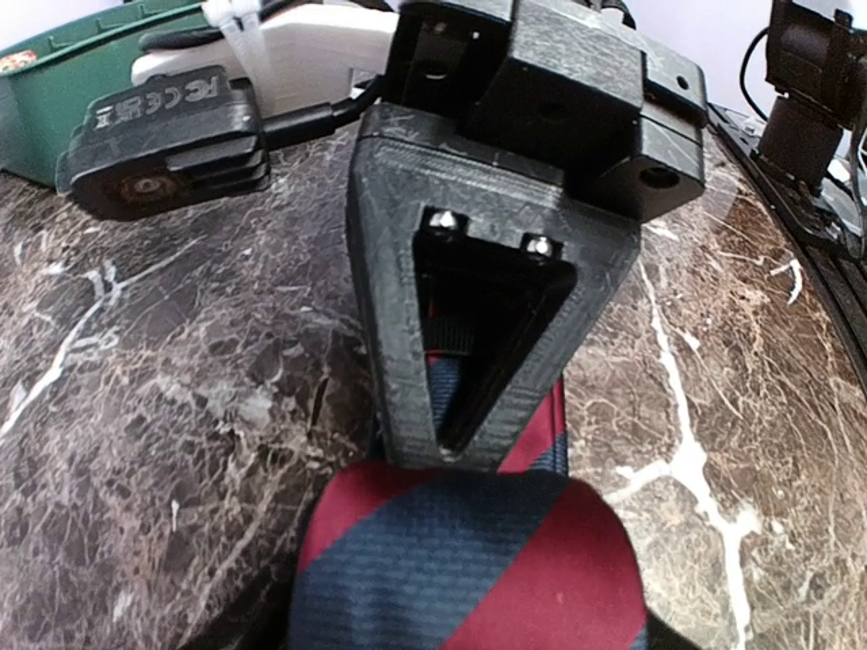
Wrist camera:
lateral and vertical gripper move to the green tray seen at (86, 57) - left: 18.7 cm, then up: 15.0 cm
fingertip advance needed to reach the green tray - 15.9 cm
